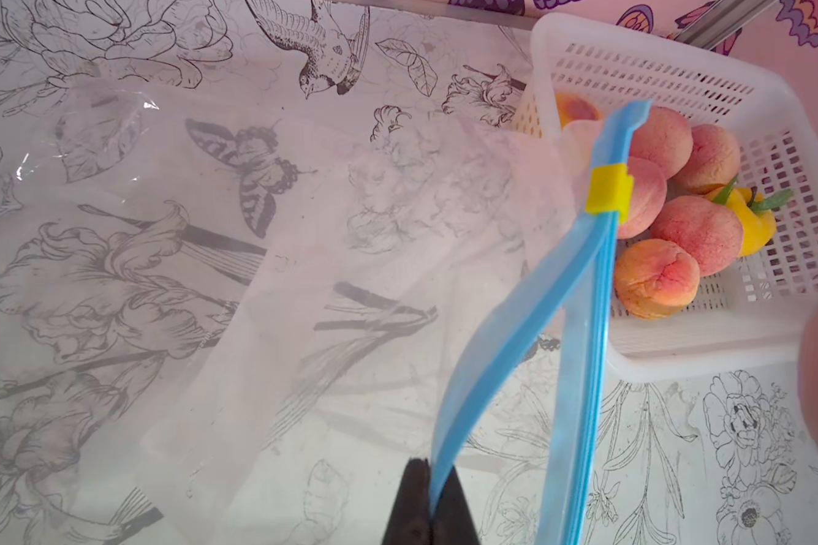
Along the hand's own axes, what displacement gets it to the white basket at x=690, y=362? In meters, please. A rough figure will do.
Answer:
The TCP reaches the white basket at x=690, y=362 after a tool-frame translation of 0.18 m to the right, 0.10 m down and 0.16 m forward.
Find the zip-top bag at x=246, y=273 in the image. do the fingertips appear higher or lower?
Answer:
The fingertips are lower in the image.
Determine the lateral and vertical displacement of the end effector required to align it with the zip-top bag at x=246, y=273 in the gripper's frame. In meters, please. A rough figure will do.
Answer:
Aligning the claw with the zip-top bag at x=246, y=273 in the tool frame takes 0.13 m to the left and 0.05 m down.
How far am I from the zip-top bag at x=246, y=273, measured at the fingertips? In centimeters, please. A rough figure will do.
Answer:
The Euclidean distance from the gripper fingertips to the zip-top bag at x=246, y=273 is 23 cm.
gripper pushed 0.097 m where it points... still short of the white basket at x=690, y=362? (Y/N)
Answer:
Y
